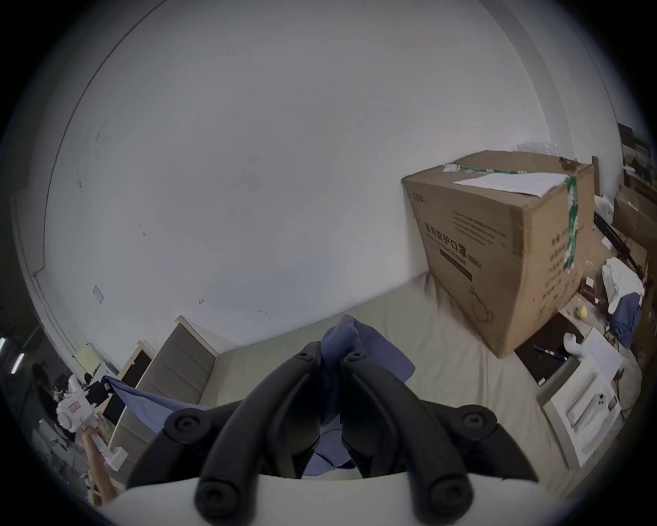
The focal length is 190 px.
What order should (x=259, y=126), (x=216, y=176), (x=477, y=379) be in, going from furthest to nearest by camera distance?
(x=216, y=176)
(x=259, y=126)
(x=477, y=379)

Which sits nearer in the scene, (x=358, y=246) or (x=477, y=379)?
(x=477, y=379)

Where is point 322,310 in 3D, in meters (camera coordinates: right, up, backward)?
(-0.028, -0.248, -1.008)

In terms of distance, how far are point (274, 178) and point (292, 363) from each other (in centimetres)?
77.3

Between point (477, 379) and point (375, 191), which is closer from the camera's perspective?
point (477, 379)

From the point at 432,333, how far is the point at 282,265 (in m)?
0.701

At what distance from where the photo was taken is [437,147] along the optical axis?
64.9 centimetres

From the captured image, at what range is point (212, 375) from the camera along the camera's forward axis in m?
0.974

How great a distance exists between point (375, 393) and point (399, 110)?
0.888 meters

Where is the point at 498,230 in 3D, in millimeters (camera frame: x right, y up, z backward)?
(362, 69, -306)

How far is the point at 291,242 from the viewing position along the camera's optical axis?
0.844m

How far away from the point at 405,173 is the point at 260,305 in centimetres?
95.2

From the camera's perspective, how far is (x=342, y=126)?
633mm

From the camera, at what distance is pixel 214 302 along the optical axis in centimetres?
98.1

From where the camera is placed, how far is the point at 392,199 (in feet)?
2.531

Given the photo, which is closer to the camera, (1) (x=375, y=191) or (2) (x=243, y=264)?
(1) (x=375, y=191)

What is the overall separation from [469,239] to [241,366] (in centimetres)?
122.1

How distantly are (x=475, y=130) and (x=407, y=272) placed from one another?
79.8 centimetres

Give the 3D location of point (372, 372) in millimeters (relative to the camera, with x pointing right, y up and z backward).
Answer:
(19, -46, -72)

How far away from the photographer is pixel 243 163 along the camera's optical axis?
2.245 ft

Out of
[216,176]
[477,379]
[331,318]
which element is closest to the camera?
[477,379]

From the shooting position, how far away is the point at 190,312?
1014 millimetres

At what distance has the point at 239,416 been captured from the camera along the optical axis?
46 mm
